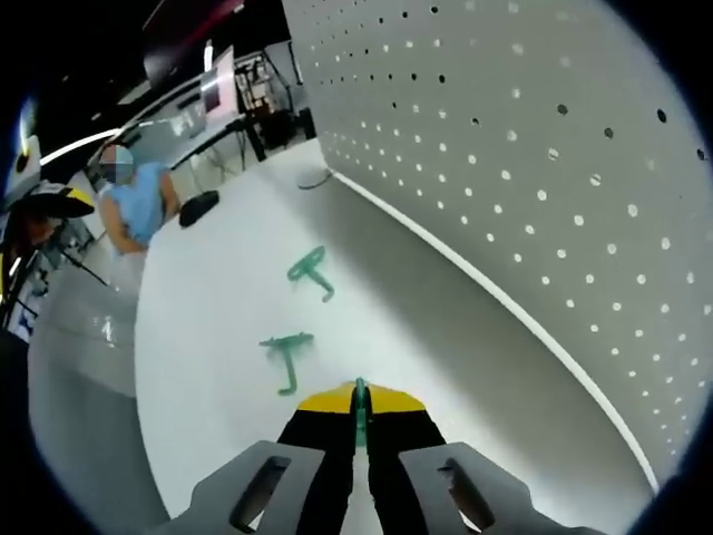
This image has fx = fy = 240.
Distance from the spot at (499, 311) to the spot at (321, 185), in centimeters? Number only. 28.8
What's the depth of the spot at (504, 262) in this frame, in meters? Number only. 0.150
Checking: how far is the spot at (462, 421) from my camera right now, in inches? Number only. 4.8
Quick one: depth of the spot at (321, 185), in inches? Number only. 13.0
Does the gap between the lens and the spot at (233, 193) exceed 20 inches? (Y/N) N
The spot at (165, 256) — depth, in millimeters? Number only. 311
